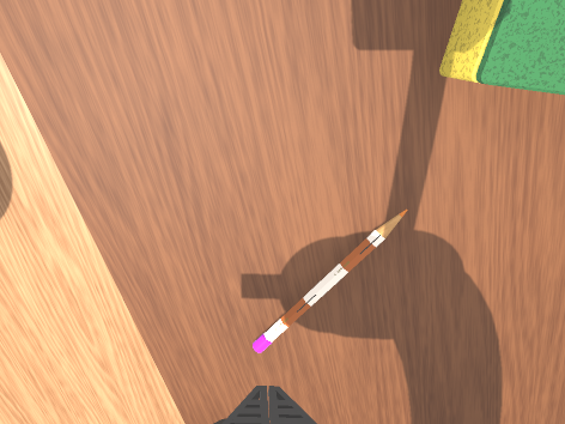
How much is the distance from the surface at (218, 120) to the pencil at pixel (327, 283) (mm)? No need to be exact. Digits only. Answer: 106
Work out how far the pencil at pixel (327, 283) is from the camera's viewpoint. In mm, please. No need to be exact. Digits only. Answer: 223
Along the viewing direction, how far away is the surface at (548, 95) (mm)? No need to be exact. Digits only. Answer: 200
How far is the surface at (4, 283) from where the picture was taken (mm)? No need to be exact. Digits only. Answer: 217
i need the depth for the surface at (217, 271)
In mm, please. No need to be exact. Digits only. Answer: 224
Report the depth value at the surface at (408, 169). In mm, please. No need to be exact. Digits only. Answer: 209
Is it the case that the surface at (455, 19) lies farther from the camera than the surface at (164, 370)? Answer: no
